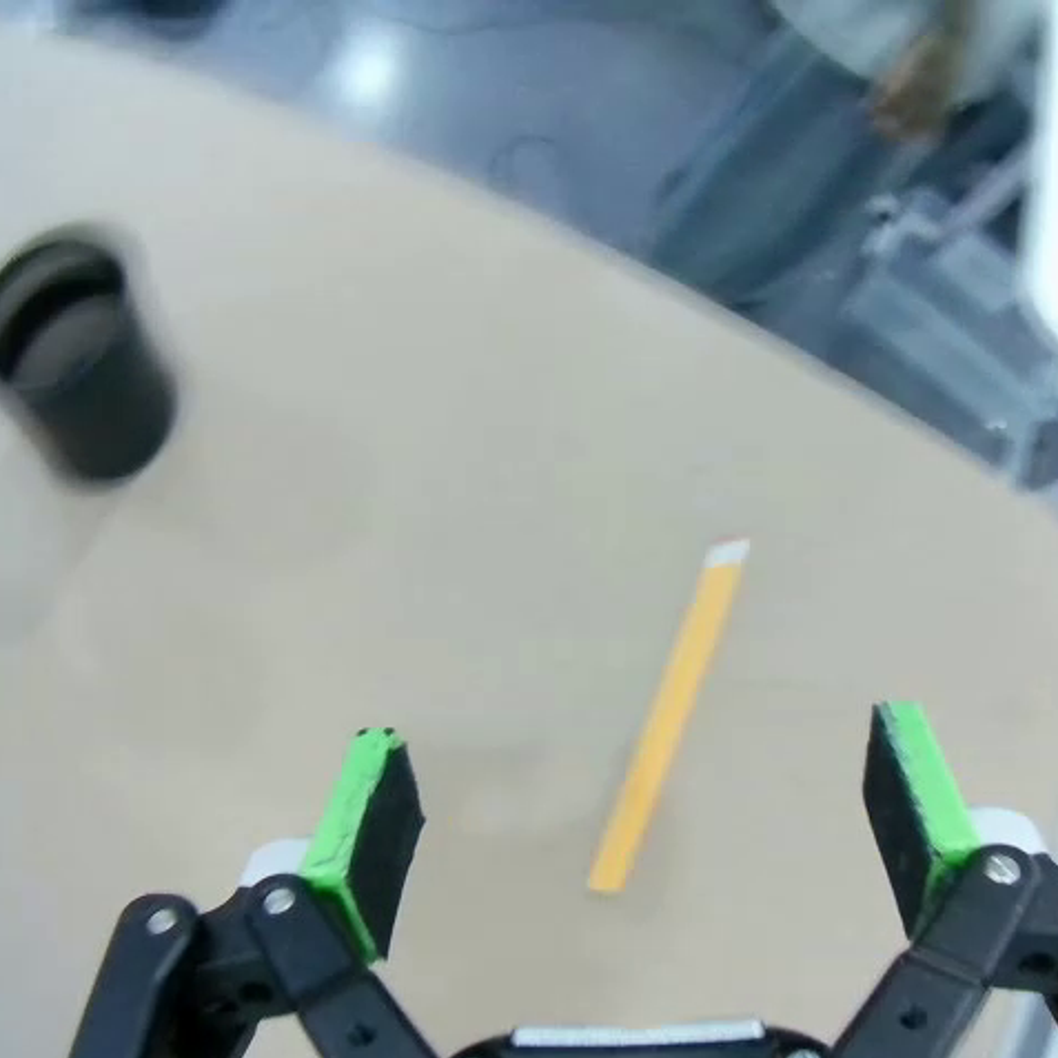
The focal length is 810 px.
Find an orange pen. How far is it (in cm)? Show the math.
Pixel: (670, 715)
Endpoints: (604, 892), (734, 542)
Apparent size = sqrt((734 - 604)**2 + (892 - 542)**2) = 373 px
Actual size ~ 18.7 cm
Depth = focal length * actual size / apparent size = 810 * 18.7 / 373 = 40.6 cm
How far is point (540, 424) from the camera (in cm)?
40.5
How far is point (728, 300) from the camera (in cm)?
131.0
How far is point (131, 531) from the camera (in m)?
0.334
